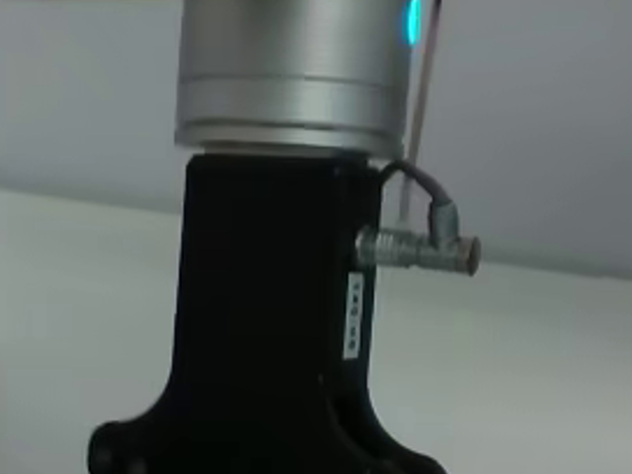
<question>camera to point 503,331 longer than camera to point 154,145? Return JSON.</question>
<answer>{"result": false}</answer>
<question>Measure point 503,331 to point 558,98, straight line. (Unit: centimetres) A rough figure will do. Return JSON.</question>
<answer>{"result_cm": 16}</answer>
<question>Estimate the camera's range to point 189,391. (Unit: centimetres) A rough figure will do. Return JSON.</question>
<answer>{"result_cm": 34}</answer>
<question>Looking at this photo, what's the depth of point 558,98? (Unit: centimetres) A rough figure will do. Return JSON.</question>
<answer>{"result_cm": 88}</answer>
